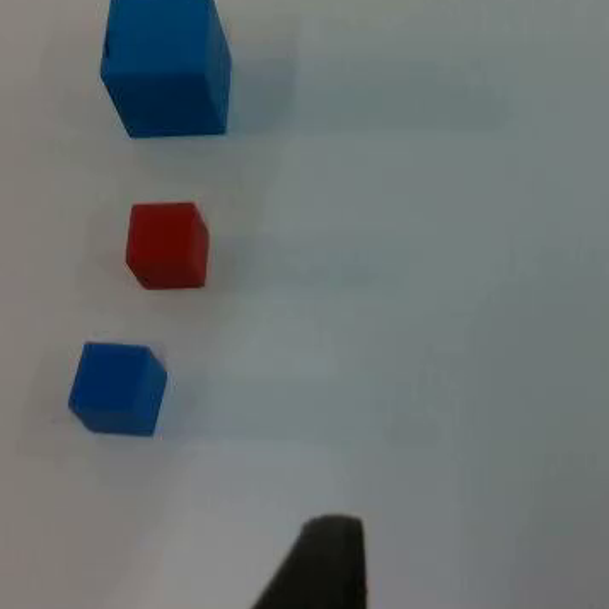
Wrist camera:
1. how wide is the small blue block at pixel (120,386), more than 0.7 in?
Yes.
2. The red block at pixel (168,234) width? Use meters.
0.036 m.
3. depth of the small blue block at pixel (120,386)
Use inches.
17.2 in.
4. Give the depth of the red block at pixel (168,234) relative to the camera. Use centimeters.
46.9 cm.
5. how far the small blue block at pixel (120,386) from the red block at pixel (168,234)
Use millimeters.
75 mm.
